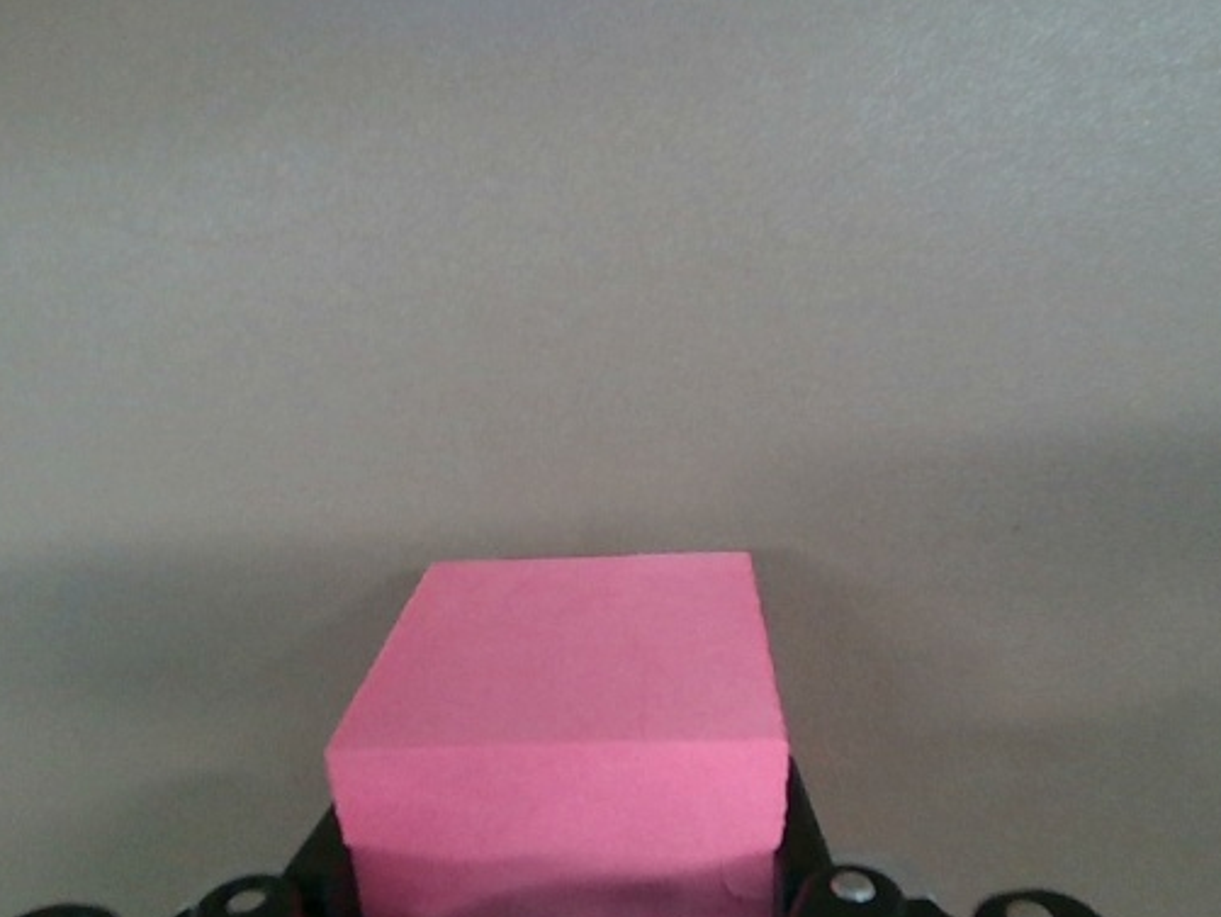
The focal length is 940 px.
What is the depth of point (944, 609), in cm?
18.5
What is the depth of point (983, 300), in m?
0.18
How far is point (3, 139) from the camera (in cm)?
18.2
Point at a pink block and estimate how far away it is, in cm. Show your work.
Position in the image: (555, 755)
Edge pixels: (334, 791), (784, 791)
Size in the image = 784 − 334 = 450 px
True size ≈ 5.7 cm
Distance = focal length × true size ÷ size in the image = 940 × 5.7 ÷ 450 = 11.9 cm
